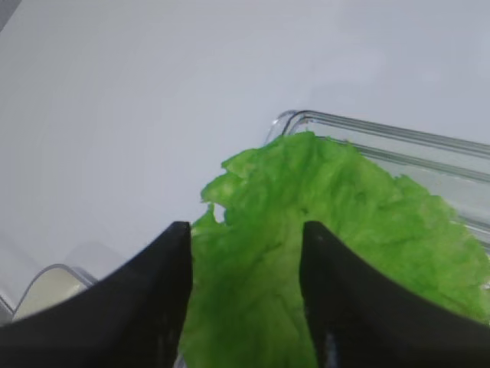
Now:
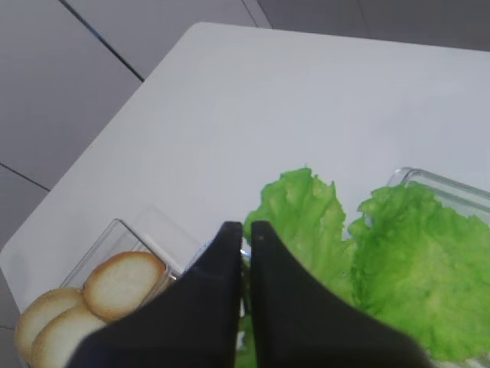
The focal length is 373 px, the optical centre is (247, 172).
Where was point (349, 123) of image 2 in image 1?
[231, 66]
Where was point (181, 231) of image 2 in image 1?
[23, 254]
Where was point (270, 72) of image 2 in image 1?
[133, 15]
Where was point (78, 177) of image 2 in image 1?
out of view
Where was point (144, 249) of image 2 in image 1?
out of view
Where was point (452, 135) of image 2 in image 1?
[364, 59]
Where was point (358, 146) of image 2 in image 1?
[244, 95]
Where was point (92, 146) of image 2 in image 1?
out of view
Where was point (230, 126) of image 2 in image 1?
[85, 95]
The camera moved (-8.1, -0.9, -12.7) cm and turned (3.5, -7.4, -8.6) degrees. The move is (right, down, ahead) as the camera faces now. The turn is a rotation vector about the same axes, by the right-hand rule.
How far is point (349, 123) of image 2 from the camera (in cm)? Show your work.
Match in image 1: (231, 66)
Lens distortion: small
With the camera's turn undone = (231, 66) rotated by (-3.5, 7.4, 8.6) degrees = (293, 92)
Disparity in x = 293 - 349 = -56 px
Pixels from centre = 293 - 247 = 46 px
Depth = (focal length · move right - pixels from centre · move ahead) / disparity = (373 · (-8.1) - 46 · (-12.7)) / (-56) = (-3021.3 - (-584.2)) / (-56) = -2437.1 / (-56) = 43.5 cm
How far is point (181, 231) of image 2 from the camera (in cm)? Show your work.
Match in image 1: (23, 254)
Lens distortion: small
With the camera's turn undone = (23, 254) rotated by (-3.5, 7.4, 8.6) degrees = (71, 243)
Disparity in x = 71 - 181 = -110 px
Pixels from centre = 71 - 247 = -176 px
Depth = (focal length · move right - pixels from centre · move ahead) / disparity = (373 · (-8.1) - (-176) · (-12.7)) / (-110) = (-3021.3 - 2235.2) / (-110) = -5256.5 / (-110) = 47.8 cm
